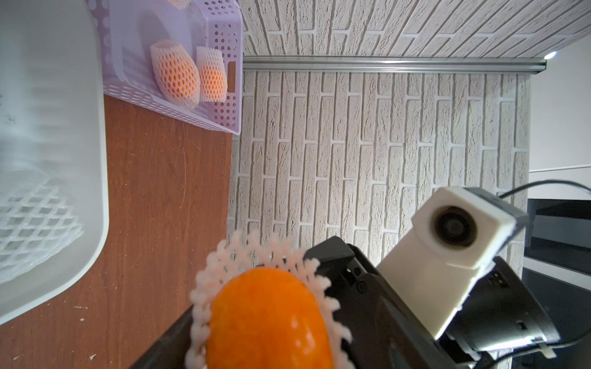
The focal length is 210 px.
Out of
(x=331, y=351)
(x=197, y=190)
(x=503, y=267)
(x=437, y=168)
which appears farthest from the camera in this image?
(x=437, y=168)

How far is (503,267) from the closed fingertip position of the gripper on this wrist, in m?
0.175

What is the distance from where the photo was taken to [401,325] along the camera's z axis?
75 mm

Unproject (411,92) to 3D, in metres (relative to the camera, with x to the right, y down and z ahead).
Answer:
(0.380, -0.291, 0.656)

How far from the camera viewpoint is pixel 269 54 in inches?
26.84

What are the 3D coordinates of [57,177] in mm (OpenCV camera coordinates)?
(-217, -12, 193)

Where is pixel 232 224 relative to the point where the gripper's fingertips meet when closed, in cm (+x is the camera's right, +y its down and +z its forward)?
(-20.3, 6.0, 62.5)

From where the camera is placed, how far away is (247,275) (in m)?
0.082

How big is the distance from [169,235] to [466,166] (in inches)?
32.44

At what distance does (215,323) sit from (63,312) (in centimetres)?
27.8

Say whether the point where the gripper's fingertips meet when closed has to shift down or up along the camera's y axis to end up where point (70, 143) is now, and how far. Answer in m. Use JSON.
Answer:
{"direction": "up", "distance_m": 0.091}

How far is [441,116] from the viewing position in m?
0.646

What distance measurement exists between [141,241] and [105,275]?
6.3 centimetres

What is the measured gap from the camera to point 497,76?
24.84 inches

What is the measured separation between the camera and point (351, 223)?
675 mm

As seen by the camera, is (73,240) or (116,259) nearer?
(73,240)

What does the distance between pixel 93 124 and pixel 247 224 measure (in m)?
0.553

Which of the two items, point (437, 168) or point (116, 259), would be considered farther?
point (437, 168)

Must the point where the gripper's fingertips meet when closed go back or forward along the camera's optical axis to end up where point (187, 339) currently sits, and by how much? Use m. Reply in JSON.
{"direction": "back", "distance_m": 0.020}

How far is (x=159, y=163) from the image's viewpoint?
0.355m

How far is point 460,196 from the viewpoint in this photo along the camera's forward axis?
12.4 centimetres

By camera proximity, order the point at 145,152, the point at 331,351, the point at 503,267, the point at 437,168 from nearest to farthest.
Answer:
the point at 331,351 < the point at 503,267 < the point at 145,152 < the point at 437,168

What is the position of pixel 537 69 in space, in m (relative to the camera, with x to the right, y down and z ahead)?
(0.722, -0.332, 0.607)

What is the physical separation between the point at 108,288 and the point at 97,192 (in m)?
0.155

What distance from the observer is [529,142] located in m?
0.621

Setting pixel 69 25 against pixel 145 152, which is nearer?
pixel 69 25

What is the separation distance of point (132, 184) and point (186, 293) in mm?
270
